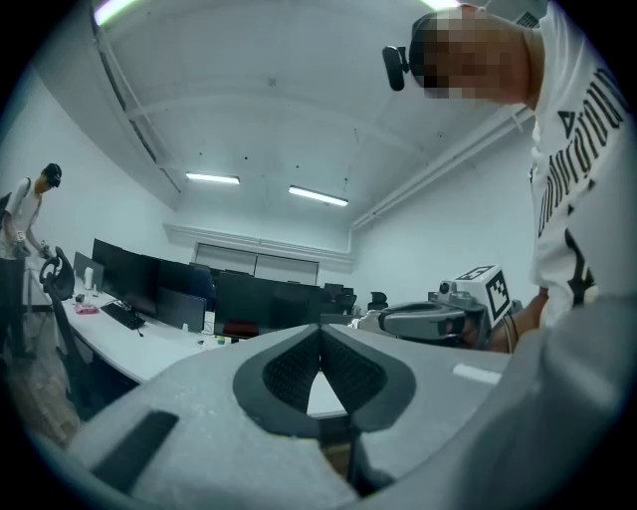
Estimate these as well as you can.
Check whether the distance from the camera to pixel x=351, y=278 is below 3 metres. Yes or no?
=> no
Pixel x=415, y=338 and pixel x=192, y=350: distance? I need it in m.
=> 1.04
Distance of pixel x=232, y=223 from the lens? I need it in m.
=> 3.69
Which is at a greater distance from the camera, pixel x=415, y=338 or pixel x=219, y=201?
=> pixel x=219, y=201
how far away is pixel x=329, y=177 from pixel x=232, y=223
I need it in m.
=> 2.78
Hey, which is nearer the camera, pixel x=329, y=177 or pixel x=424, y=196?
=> pixel x=424, y=196
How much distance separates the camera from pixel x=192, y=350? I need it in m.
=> 0.61
